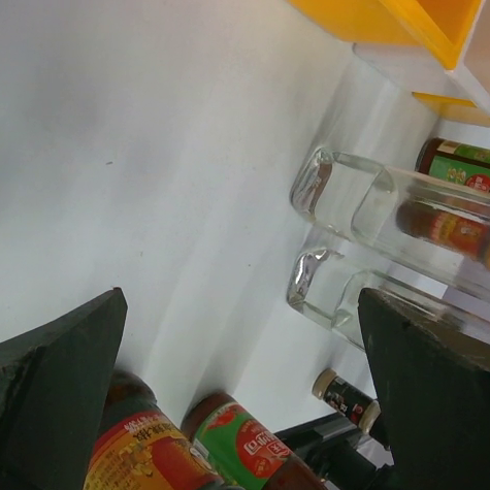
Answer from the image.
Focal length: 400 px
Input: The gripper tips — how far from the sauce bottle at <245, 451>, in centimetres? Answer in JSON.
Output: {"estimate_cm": 18.9}
